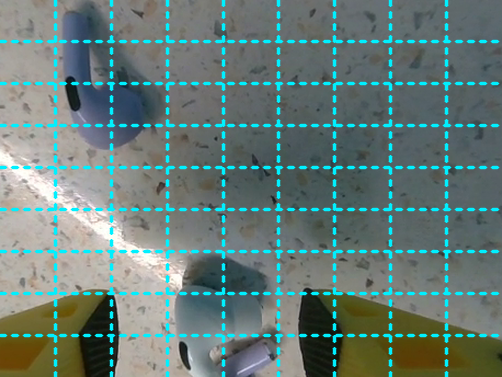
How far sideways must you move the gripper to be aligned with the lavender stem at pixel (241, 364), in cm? Right by 1.0 centimeters.
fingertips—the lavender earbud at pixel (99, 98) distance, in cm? 5.3 centimeters.
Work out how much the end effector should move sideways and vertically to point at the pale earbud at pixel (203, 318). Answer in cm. Left by 0.1 centimeters, then down by 1.5 centimeters.
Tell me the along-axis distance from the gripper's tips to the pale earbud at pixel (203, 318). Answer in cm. 1.2 centimeters.
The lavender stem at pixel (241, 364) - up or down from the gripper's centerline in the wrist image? Down.
